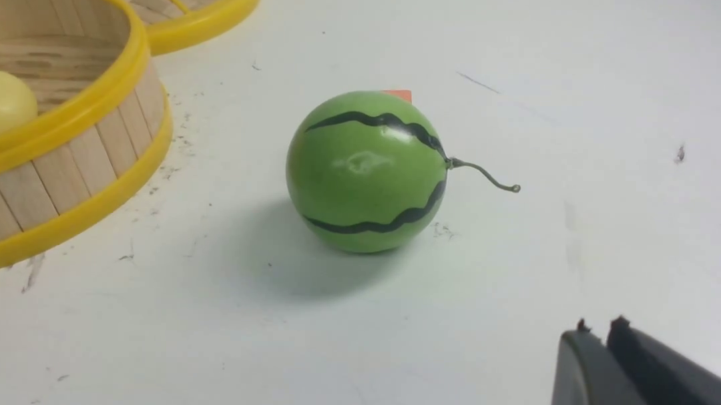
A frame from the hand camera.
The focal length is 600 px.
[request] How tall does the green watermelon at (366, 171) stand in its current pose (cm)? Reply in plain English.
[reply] It stands 7.5 centimeters high.
